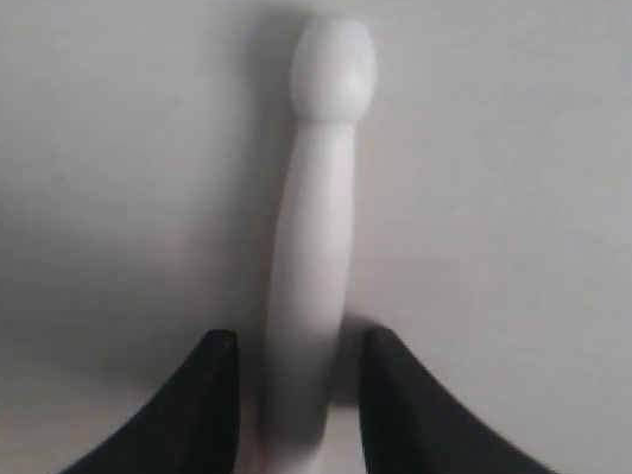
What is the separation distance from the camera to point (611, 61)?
104mm

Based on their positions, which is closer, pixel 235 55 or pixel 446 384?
pixel 235 55

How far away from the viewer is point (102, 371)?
0.13 m

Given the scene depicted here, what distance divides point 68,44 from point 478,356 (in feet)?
0.34

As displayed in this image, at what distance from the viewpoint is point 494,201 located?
11.3cm

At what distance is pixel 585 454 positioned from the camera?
0.434 feet

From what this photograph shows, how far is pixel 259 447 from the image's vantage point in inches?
4.75

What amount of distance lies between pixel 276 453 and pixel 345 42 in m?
0.08

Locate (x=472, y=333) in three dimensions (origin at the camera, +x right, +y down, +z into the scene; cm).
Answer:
(3.2, 2.0, 12.4)

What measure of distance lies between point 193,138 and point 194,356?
4.1 centimetres

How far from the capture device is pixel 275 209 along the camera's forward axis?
4.58 inches

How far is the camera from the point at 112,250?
121 mm

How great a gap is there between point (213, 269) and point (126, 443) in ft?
0.16

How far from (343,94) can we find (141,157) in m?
0.04

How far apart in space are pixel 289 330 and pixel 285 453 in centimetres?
2.6

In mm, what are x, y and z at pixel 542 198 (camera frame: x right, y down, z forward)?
(43, -7, 113)

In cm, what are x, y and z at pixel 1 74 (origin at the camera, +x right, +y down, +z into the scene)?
(-6.0, -3.1, 11.0)

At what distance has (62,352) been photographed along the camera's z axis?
0.13 meters

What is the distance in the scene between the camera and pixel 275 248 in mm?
111

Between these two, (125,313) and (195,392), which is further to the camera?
(125,313)

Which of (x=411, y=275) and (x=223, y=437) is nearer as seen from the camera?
(x=223, y=437)
